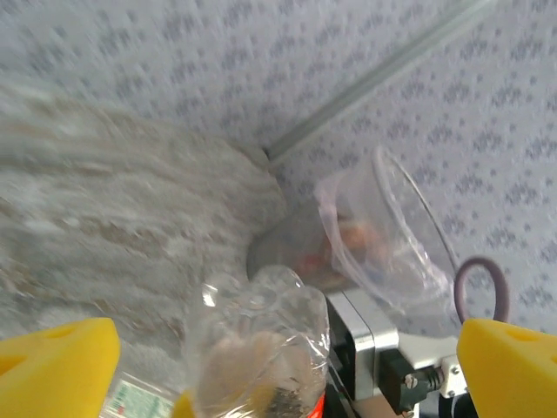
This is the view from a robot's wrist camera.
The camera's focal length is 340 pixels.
wrist frame vert delta from the tool axis to the green label ... 21.4 cm down.
the green label left or right of hand ... Left.
the green label approach-axis distance ahead of gripper ... 12.9 cm.
